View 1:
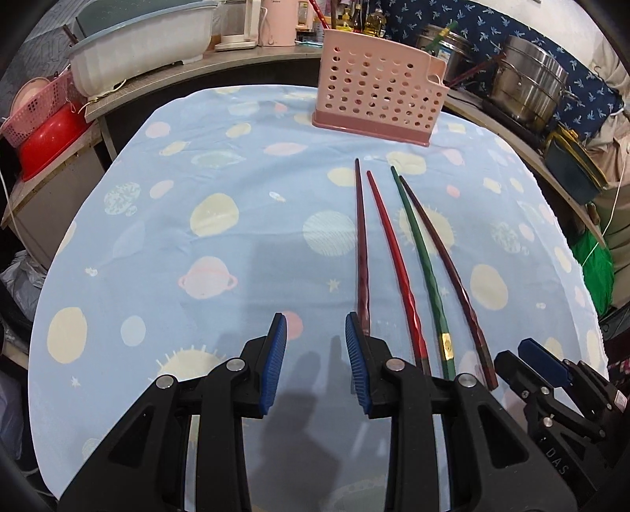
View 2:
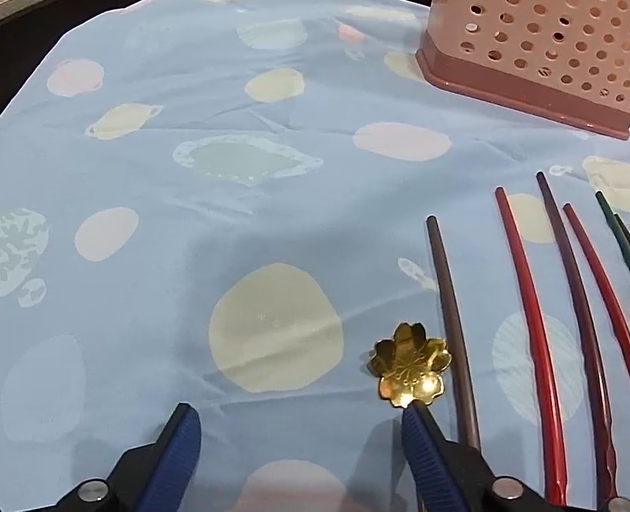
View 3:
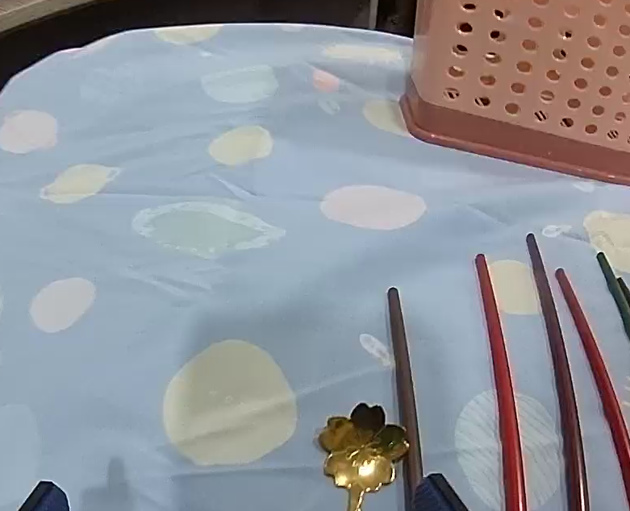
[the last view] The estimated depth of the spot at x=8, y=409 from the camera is 0.15 m.
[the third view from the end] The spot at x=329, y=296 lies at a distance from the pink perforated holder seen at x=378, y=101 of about 0.27 m.
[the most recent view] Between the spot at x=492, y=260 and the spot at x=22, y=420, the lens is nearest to the spot at x=22, y=420.
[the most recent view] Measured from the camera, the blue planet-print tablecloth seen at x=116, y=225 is 0.22 m away.
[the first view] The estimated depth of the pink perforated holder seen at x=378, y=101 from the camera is 0.27 m.
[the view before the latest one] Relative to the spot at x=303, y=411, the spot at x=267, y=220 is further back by 0.05 m.
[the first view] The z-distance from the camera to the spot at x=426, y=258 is 0.19 m.
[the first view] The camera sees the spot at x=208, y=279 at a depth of 0.16 m.
